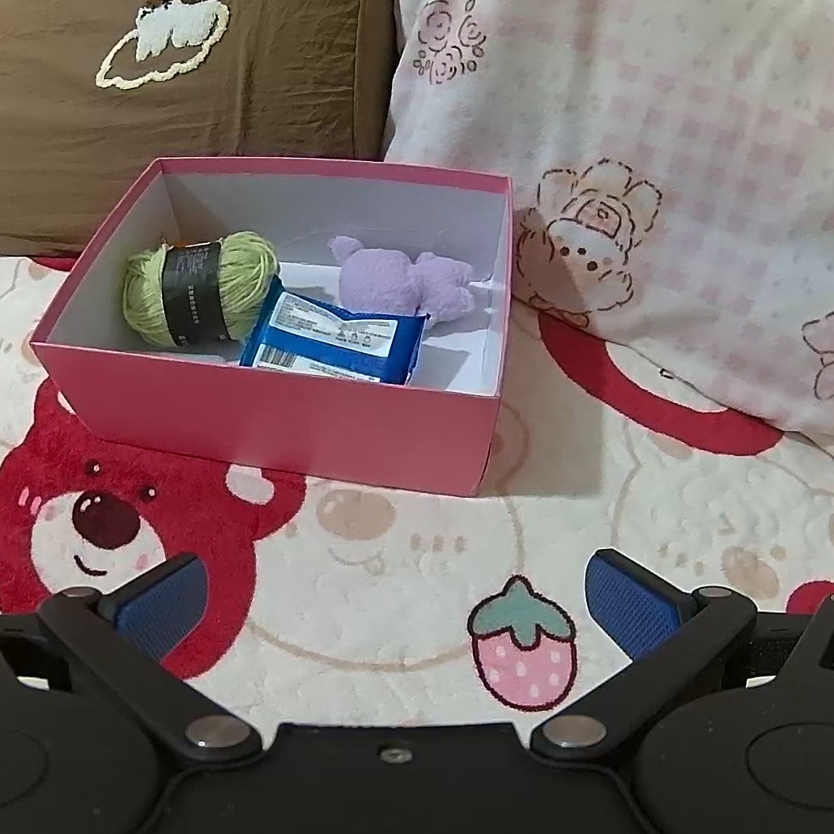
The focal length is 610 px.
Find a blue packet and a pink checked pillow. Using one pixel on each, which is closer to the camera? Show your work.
Blue packet: pixel (336, 340), depth ≈ 40.0 cm
Pink checked pillow: pixel (721, 185), depth ≈ 34.4 cm
Comparison: 34.4 < 40.0
Closer to the camera: pink checked pillow
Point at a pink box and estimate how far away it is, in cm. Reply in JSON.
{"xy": [275, 419], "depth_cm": 33.0}
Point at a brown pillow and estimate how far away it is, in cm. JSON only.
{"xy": [154, 95], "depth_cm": 42.6}
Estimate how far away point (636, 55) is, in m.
0.325
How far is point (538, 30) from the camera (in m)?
0.338
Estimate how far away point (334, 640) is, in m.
0.312
